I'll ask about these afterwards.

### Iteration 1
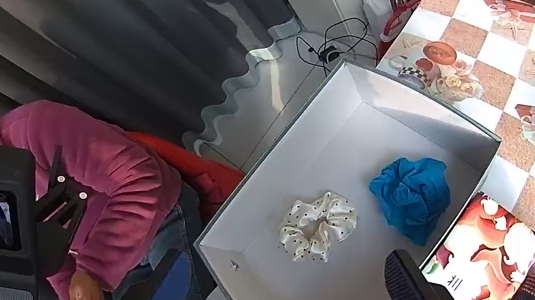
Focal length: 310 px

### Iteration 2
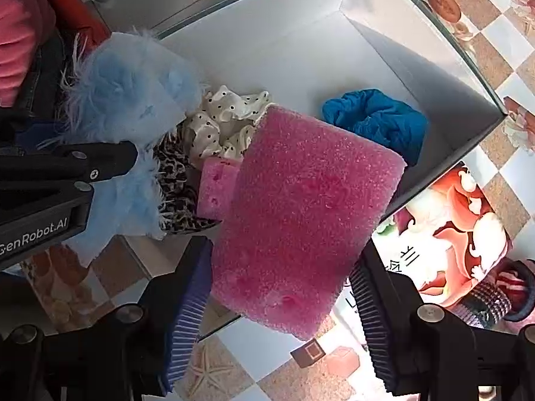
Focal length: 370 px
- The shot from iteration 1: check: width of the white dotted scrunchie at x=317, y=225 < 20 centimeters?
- Yep.
